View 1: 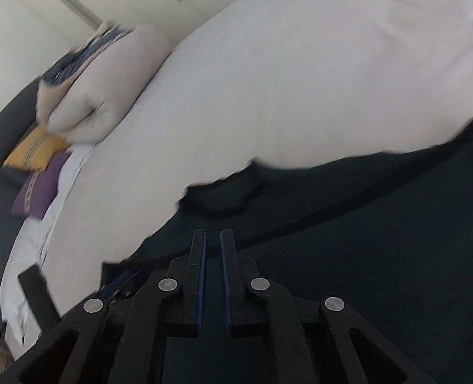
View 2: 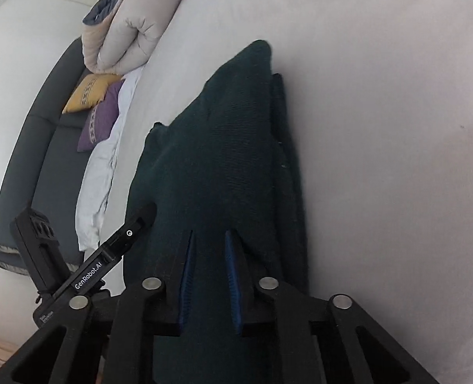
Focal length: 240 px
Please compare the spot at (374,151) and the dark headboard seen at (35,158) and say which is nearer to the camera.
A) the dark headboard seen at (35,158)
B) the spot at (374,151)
B) the spot at (374,151)
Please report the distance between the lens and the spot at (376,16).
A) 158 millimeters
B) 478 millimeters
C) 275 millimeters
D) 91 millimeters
D) 91 millimeters
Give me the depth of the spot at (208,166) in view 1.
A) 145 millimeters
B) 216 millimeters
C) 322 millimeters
C) 322 millimeters
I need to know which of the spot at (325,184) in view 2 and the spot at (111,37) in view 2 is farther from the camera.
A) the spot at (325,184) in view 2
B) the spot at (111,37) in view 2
B) the spot at (111,37) in view 2
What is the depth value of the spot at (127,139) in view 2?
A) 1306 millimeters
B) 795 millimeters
B) 795 millimeters
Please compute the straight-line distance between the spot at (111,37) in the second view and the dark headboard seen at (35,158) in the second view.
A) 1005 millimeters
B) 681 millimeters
A) 1005 millimeters
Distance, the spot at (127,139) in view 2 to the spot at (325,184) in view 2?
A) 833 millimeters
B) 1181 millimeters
A) 833 millimeters
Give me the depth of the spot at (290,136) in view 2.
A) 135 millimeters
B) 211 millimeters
A) 135 millimeters
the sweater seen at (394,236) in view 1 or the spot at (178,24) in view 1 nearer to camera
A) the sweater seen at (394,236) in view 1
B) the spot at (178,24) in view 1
A) the sweater seen at (394,236) in view 1
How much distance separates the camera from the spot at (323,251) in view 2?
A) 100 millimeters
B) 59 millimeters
A) 100 millimeters
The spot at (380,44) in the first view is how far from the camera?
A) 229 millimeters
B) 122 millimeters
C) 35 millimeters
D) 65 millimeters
A) 229 millimeters
